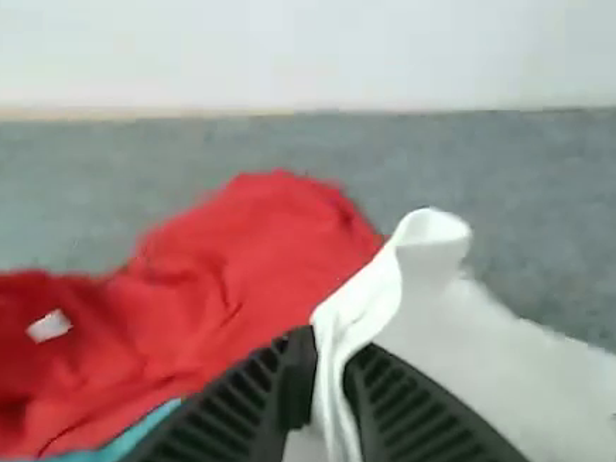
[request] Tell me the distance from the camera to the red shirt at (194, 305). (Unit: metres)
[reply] 0.380
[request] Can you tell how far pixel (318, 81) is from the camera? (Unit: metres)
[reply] 0.511
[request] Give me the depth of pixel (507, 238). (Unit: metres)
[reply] 0.415
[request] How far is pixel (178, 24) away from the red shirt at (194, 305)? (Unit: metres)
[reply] 0.225
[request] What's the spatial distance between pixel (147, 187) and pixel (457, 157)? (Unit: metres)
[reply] 0.231
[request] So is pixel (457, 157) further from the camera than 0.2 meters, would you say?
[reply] Yes.
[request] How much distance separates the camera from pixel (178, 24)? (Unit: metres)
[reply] 0.485
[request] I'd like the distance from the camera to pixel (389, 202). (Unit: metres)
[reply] 0.446
